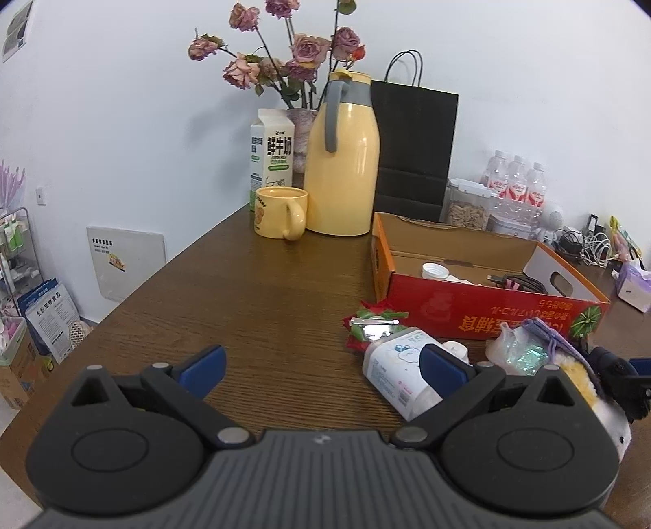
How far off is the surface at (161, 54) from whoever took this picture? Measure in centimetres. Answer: About 65.2 centimetres.
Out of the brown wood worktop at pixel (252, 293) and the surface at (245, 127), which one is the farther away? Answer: The surface at (245, 127).
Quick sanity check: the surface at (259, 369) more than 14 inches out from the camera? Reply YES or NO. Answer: NO.
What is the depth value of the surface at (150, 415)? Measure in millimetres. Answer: About 59 millimetres.
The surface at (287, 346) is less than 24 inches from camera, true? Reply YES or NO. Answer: YES.
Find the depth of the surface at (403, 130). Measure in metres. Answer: About 0.598 metres.
